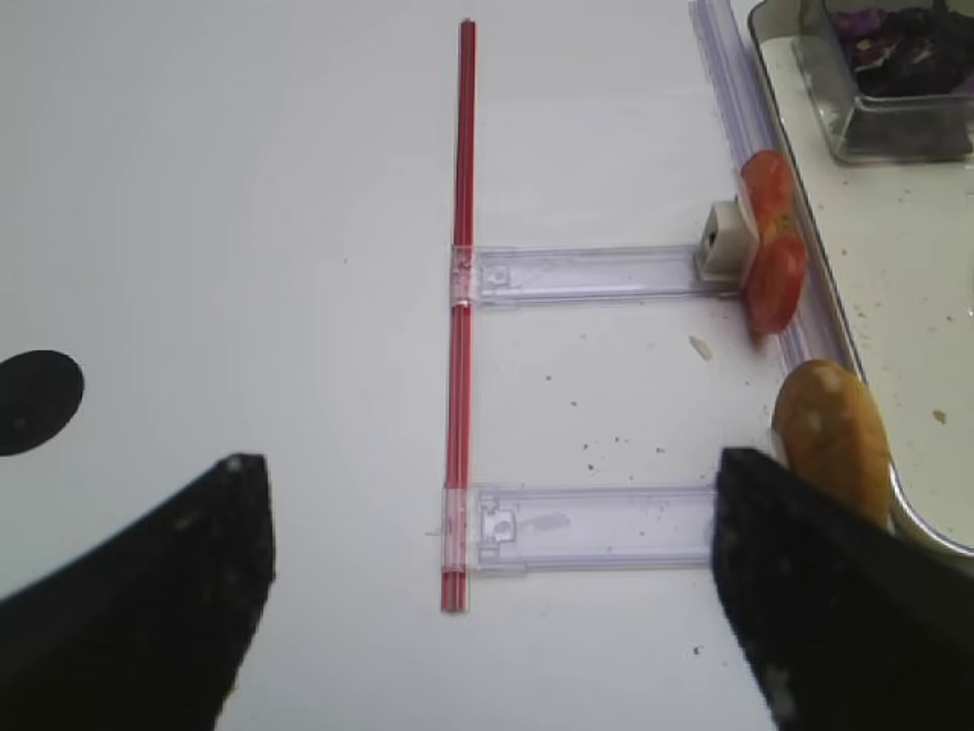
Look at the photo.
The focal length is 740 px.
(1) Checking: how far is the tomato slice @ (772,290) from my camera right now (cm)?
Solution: 34.5
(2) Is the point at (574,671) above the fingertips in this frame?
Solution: No.
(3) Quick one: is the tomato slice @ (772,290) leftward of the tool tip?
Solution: No.
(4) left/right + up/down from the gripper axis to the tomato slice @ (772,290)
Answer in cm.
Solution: right: 13.2 / down: 3.8
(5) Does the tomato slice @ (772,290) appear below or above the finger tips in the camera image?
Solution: Above.
